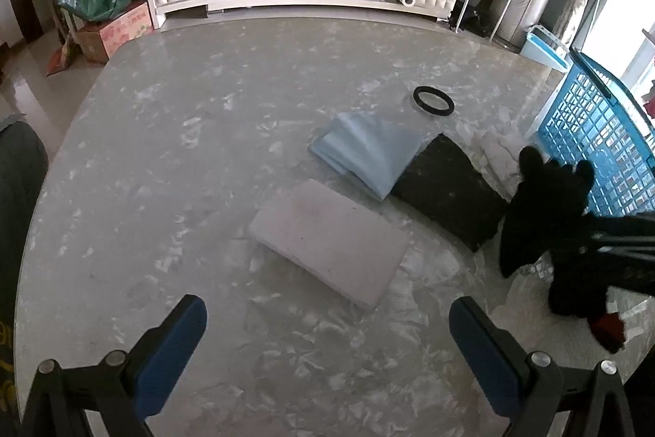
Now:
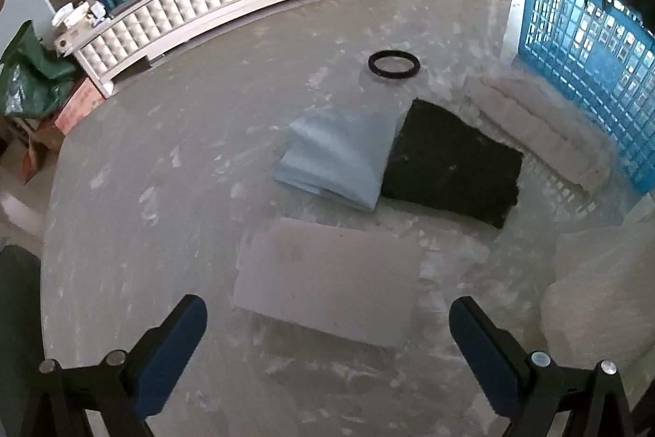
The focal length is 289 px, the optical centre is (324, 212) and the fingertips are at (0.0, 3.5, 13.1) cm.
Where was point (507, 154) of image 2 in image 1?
[498, 201]
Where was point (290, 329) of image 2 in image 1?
[285, 268]
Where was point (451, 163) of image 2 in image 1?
[452, 191]
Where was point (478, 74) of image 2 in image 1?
[498, 135]
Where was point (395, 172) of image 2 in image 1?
[407, 180]
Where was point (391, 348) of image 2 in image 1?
[365, 309]
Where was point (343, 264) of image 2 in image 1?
[346, 232]
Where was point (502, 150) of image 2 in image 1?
[494, 197]
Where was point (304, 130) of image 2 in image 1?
[348, 123]
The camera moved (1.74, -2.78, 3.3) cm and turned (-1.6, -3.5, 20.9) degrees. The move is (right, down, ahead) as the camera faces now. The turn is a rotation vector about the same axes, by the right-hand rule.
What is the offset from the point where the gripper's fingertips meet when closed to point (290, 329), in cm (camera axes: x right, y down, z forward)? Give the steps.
Match in image 1: (285, 268)
Lens distortion: too large to triangulate
Estimated depth ≈ 14.7 cm
Right of the camera ≈ -1.9 cm
Down from the camera ≈ 6.3 cm
From the fingertips = (right, down, depth) − fingertips = (-1.9, 6.3, 14.7) − (0.0, 3.5, 13.1) = (-1.9, 2.8, 1.6) cm
Would the fingertips close on that exact spot? no
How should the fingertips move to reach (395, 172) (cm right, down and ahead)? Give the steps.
Match in image 1: (407, 180)
Lens distortion: small
Without the rotation = (407, 180) rotated by (1.6, 3.5, -20.9) degrees = (408, 140)
Shift in y = 140 − 172 = -32 px
Pixels from centre = 140 − 212 = -72 px
Depth = (focal length × move down − pixels from centre × move ahead) / shift = (289 × (-2.78) − (-72) × 3.3) / (-32) = (-803.42 − (-237.6)) / (-32) = -565.82 / (-32) = 17.7 cm
Right of the camera = (x − centre x) × depth / focal length = (395 − 324) × 17.7 / 289 = 4.3 cm
Down from the camera = (y − centre y) × depth / focal length = (172 − 212) × 17.7 / 289 = -2.4 cm
From the fingertips = (right, down, depth) − fingertips = (4.3, -2.4, 17.7) − (0.0, 3.5, 13.1) = (4.3, -5.9, 4.6) cm
Would the fingertips close on that exact spot? no
